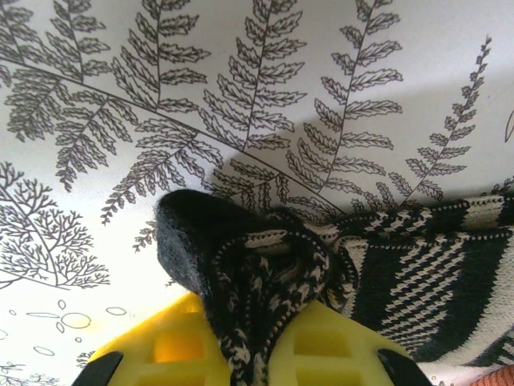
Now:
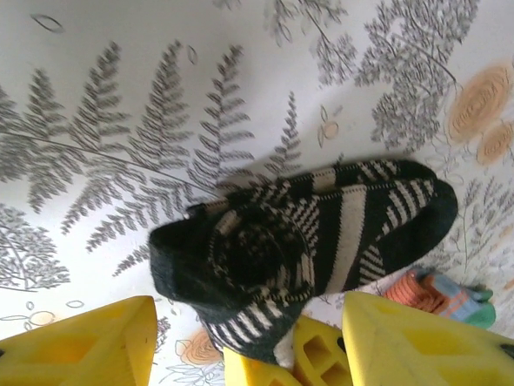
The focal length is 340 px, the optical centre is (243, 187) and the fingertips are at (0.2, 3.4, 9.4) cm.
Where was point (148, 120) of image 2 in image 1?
[237, 65]
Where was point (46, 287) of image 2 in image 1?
[81, 286]
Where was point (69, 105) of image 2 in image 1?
[115, 27]
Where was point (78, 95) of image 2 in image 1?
[132, 9]
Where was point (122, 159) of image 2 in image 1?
[190, 126]
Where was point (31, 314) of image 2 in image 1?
[63, 314]
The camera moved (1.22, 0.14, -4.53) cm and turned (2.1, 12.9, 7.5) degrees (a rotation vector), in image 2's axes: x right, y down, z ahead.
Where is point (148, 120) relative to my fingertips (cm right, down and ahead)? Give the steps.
In image 1: (237, 65)
Lens distortion: small
Without the rotation = (237, 65) rotated by (-2.1, -12.9, -7.5) degrees = (144, 82)
Parallax in y = 82 − 120 = -38 px
Pixels from centre = 82 − 187 = -105 px
Depth = (focal length × move down − pixels from centre × move ahead) ÷ parallax = (340 × 0.14 − (-105) × (-4.53)) ÷ (-38) = (47.6 − 475.65) ÷ (-38) = -428.05 ÷ (-38) = 11.3 cm
Right of the camera = (x − centre x) × depth ÷ focal length = (148 − 243) × 11.3 ÷ 340 = -3.2 cm
Down from the camera = (y − centre y) × depth ÷ focal length = (120 − 187) × 11.3 ÷ 340 = -2.2 cm
From the fingertips = (right, down, depth) − fingertips = (-3.2, -2.2, 11.3) − (0.2, 3.4, 9.4) = (-3.4, -5.6, 1.9) cm
Between the fingers? no
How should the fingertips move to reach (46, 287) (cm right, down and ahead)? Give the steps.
In image 1: (81, 286)
Lens distortion: small
Without the rotation = (81, 286) rotated by (-2.1, -12.9, -7.5) degrees = (-11, 345)
Parallax in y = 345 − 287 = 58 px
Pixels from centre = 345 − 187 = 158 px
Depth = (focal length × move down − pixels from centre × move ahead) ÷ parallax = (340 × 0.14 − 158 × (-4.53)) ÷ 58 = (47.6 − (-715.74)) ÷ 58 = 763.34 ÷ 58 = 13.2 cm
Right of the camera ≈ -7.8 cm
Down from the camera ≈ 3.9 cm
From the fingertips = (right, down, depth) − fingertips = (-7.8, 3.9, 13.2) − (0.2, 3.4, 9.4) = (-8.0, 0.5, 3.8) cm
Between the fingers? no
